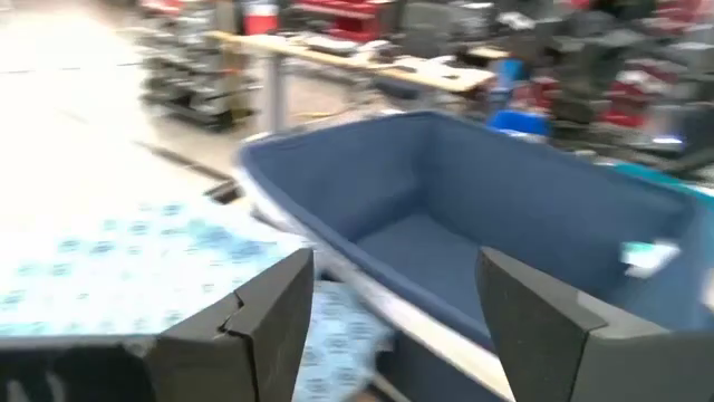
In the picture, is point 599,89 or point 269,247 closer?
point 269,247

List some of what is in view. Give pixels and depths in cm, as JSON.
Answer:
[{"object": "teal-blue patterned cloth", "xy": [123, 268], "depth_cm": 20.4}]

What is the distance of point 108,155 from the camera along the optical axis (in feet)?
7.275

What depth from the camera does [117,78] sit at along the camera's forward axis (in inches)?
142.07

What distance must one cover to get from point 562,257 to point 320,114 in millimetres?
3029

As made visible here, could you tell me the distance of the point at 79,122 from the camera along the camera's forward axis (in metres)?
2.599

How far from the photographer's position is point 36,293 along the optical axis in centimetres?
19.2

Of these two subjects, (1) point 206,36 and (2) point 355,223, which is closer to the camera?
(2) point 355,223

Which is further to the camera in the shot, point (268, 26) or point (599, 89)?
point (268, 26)

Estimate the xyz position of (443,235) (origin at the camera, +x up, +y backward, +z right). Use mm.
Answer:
(-37, -433, 100)

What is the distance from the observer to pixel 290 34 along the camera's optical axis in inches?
95.76

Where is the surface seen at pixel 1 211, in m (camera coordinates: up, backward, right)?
(-0.034, -1.651, -1.653)

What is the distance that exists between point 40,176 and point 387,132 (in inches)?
92.46

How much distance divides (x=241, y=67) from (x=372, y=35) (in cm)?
159.0

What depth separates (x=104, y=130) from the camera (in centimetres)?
253.4

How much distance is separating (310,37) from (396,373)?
2562 mm

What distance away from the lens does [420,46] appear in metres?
2.501

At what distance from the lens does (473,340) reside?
0.157m
